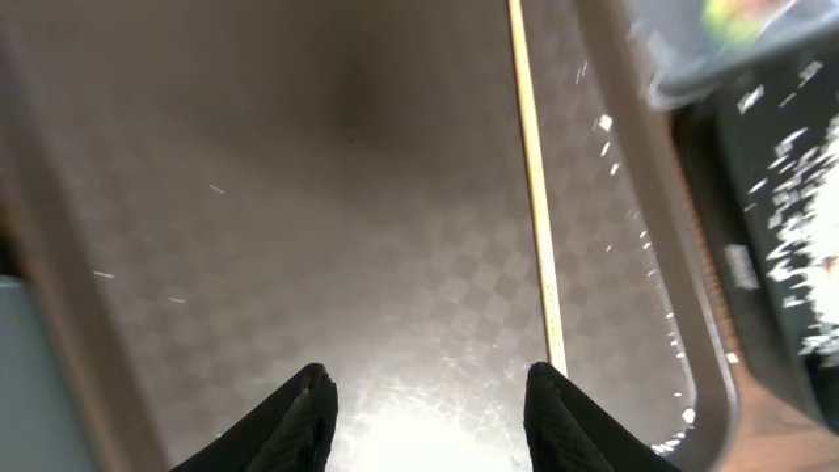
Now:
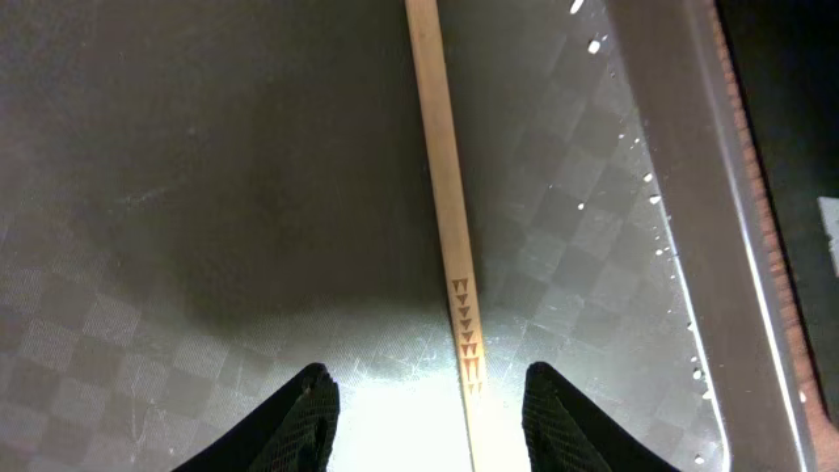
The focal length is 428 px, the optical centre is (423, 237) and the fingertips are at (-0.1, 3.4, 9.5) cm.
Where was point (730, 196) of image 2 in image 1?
[685, 244]
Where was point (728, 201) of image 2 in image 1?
[681, 250]
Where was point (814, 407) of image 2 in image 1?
[741, 365]
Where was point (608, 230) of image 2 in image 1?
[623, 261]
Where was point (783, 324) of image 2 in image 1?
[718, 317]
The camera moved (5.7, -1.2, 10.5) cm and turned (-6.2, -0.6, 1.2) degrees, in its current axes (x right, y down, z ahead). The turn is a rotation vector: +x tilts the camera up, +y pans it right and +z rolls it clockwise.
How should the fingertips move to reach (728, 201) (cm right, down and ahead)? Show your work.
Same point in image 1: (681, 250)
Lens distortion: too large to triangulate
Depth ~ 11.4 cm
Right of the camera = (x - centre x) * depth / focal length = (728 - 423) * 11.4 / 428 = 8.1 cm
Down from the camera = (y - centre y) * depth / focal length = (201 - 237) * 11.4 / 428 = -1.0 cm
From the fingertips = (right, down, depth) - fingertips = (8.1, -1.0, 11.4) - (-0.1, 3.4, 9.5) = (8.2, -4.4, 1.9) cm
Is that point where the fingertips would close? no
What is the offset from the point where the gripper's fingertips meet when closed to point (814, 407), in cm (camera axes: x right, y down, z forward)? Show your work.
Same point in image 1: (741, 365)
Lens distortion: small
With the camera's turn undone = (741, 365) rotated by (6.2, 0.6, -1.2) degrees = (742, 310)
Shift in y = 310 - 407 = -97 px
Pixels from centre = 310 - 237 = 73 px
Depth = (focal length * move down - pixels from centre * move ahead) / shift = (428 * (-1.2) - 73 * 10.5) / (-97) = (-513.6 - 766.5) / (-97) = -1280.1 / (-97) = 13.2 cm
Right of the camera ~ 12.2 cm
Down from the camera ~ 5.3 cm
From the fingertips = (right, down, depth) - fingertips = (12.2, 5.3, 13.2) - (-0.1, 3.4, 9.5) = (12.3, 1.9, 3.7) cm
Is that point where the fingertips would close? no
